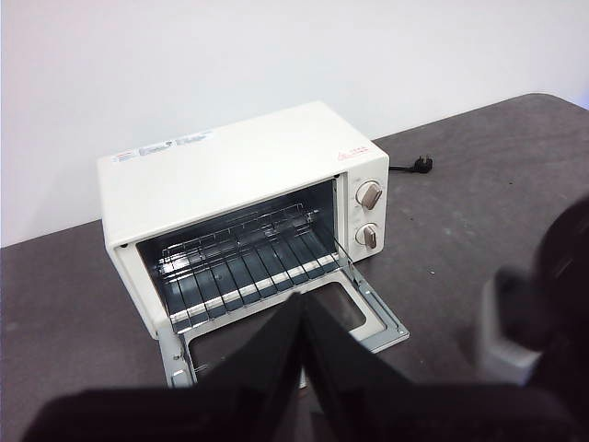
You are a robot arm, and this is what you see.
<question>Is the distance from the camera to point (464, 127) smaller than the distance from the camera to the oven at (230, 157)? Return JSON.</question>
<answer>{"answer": false}</answer>
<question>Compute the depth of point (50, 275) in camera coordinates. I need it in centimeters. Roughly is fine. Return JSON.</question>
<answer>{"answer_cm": 72}</answer>
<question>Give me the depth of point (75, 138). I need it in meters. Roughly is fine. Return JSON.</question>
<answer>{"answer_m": 0.73}</answer>
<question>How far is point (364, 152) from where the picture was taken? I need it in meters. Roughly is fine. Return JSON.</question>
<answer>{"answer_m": 0.55}</answer>
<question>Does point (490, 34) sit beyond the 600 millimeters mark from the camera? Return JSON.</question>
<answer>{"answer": true}</answer>
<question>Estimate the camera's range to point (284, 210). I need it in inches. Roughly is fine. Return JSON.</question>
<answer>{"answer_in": 28}</answer>
